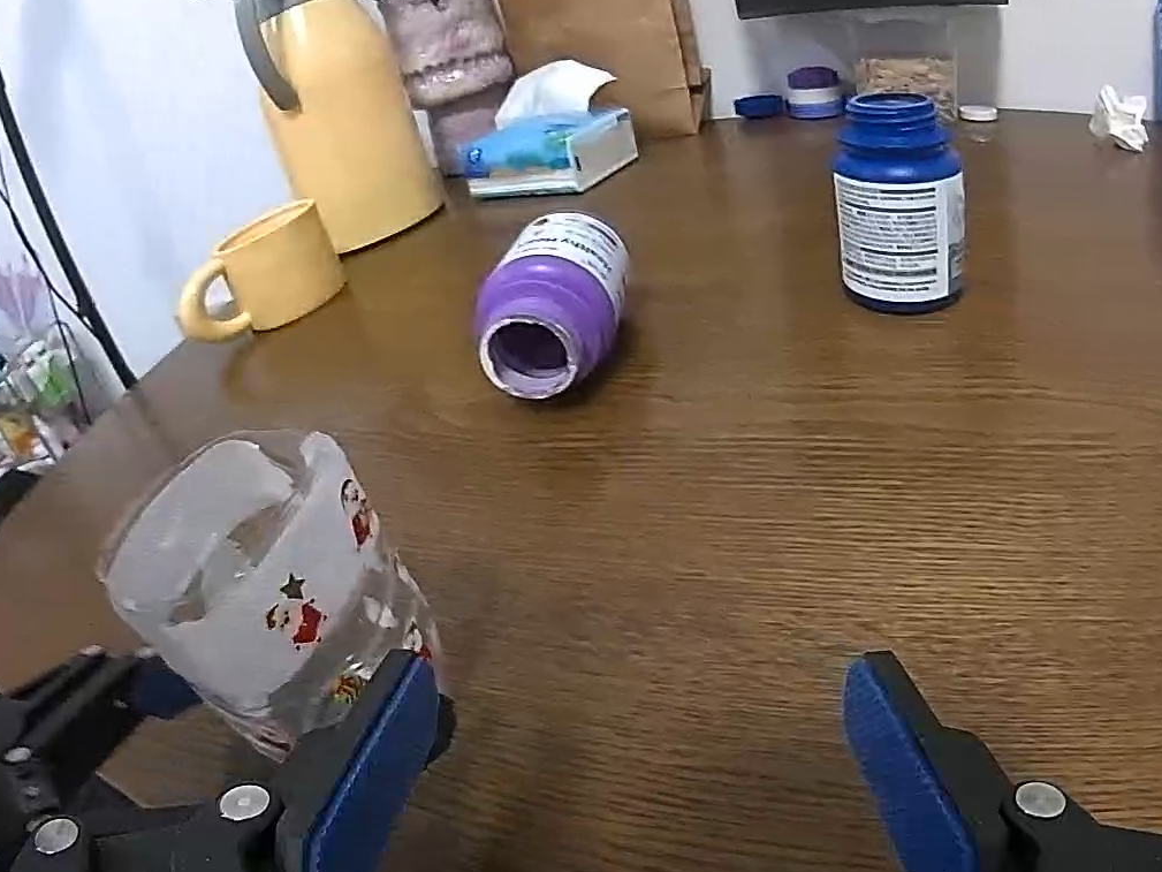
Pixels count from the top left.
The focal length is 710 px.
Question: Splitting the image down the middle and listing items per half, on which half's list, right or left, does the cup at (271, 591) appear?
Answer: left

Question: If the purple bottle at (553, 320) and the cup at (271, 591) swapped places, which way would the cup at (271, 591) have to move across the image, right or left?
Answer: right

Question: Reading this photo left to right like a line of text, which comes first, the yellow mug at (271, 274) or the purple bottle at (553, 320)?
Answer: the yellow mug

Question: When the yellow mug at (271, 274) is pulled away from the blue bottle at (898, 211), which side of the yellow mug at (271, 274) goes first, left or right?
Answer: left

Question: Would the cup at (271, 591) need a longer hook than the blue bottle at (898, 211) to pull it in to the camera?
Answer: no

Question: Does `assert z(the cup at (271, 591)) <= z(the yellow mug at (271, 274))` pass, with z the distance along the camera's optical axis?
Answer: yes

